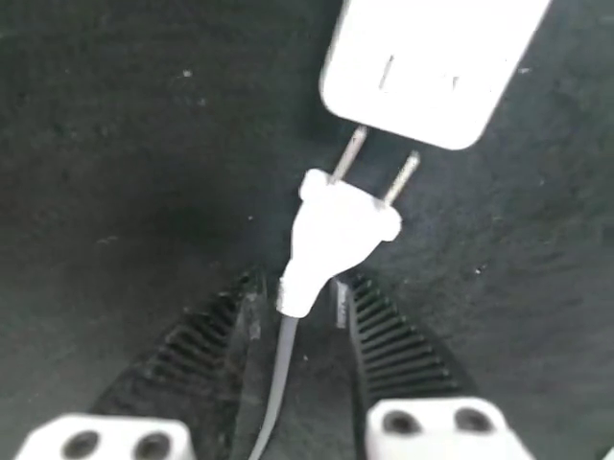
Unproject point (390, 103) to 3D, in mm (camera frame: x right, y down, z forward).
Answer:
(16, -21, 77)

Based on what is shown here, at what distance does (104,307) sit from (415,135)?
0.10 metres

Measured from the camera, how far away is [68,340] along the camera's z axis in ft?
0.44

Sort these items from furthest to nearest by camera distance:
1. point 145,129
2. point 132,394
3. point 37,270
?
point 37,270, point 145,129, point 132,394

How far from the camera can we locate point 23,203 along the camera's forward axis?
0.11 m

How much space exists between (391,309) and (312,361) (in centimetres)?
4.1

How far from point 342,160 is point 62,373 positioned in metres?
0.12

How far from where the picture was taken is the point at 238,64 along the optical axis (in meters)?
0.09

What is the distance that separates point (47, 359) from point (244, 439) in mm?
70

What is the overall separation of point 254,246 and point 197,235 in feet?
0.05

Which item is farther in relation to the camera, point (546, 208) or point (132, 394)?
point (546, 208)

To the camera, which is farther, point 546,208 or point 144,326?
point 144,326

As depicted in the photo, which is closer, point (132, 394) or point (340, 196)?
point (132, 394)

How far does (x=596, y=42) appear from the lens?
8.7 centimetres

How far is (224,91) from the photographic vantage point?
9.7cm

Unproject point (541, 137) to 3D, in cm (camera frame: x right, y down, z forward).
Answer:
(5.3, -1.9, 9.7)

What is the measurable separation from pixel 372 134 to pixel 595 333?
0.286 ft

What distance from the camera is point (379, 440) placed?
71mm

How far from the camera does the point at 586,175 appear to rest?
0.10m

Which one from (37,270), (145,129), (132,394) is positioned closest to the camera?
(132,394)

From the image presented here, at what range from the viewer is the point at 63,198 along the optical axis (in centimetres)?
11.2

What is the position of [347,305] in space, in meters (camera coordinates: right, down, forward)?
(0.011, 0.021, 0.110)

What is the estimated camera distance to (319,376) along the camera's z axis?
0.14m
